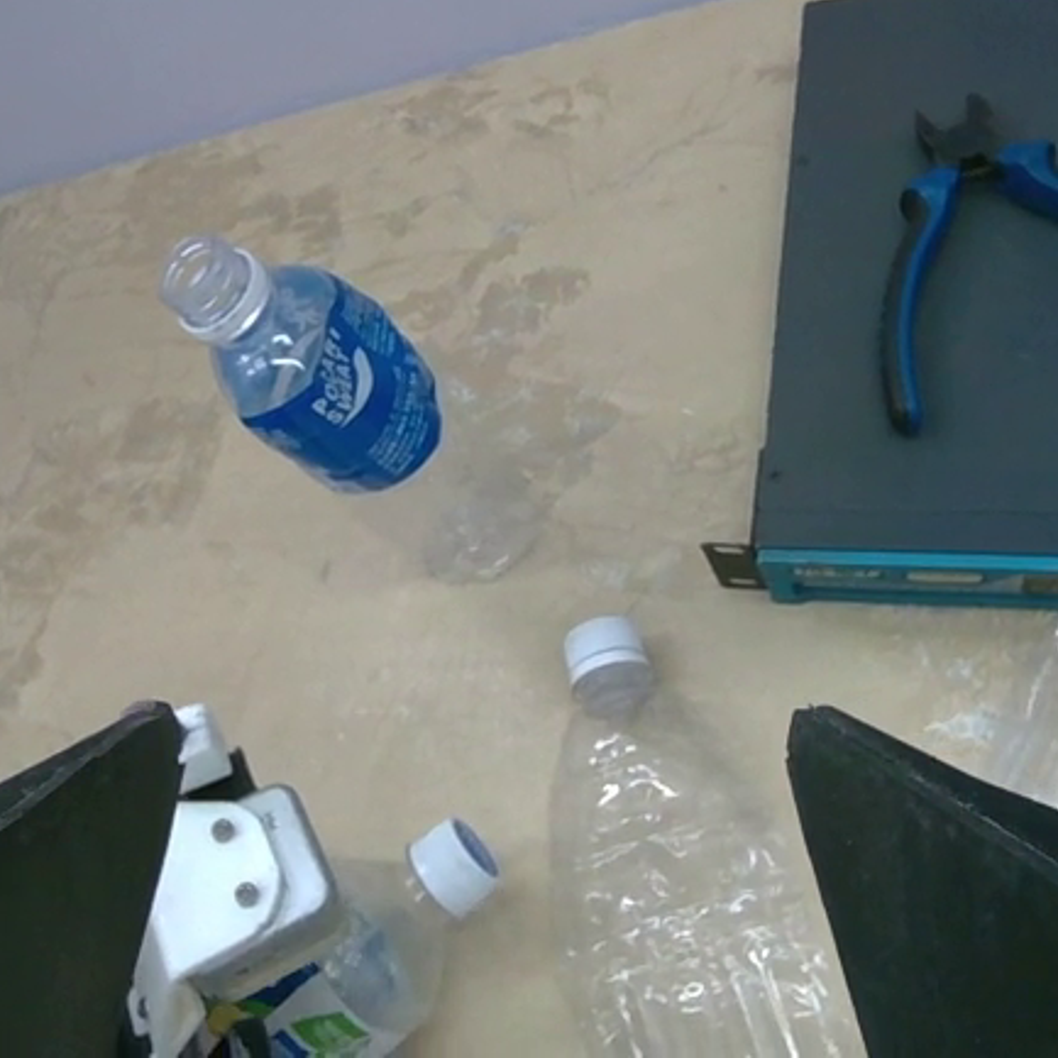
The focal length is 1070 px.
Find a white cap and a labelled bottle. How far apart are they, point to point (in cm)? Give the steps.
White cap: at (448, 856), depth ≈ 37.7 cm
Labelled bottle: at (355, 998), depth ≈ 35.0 cm
Difference in the image plane ≈ 4.8 cm
Depth difference = 37.7 − 35.0 = 2.7 cm
Total distance = √(difference in the image plane² + depth difference²) = √(4.8² + 2.7²) = 5.5 cm
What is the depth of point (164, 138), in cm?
72.8
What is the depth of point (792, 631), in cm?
41.1
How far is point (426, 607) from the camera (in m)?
0.480
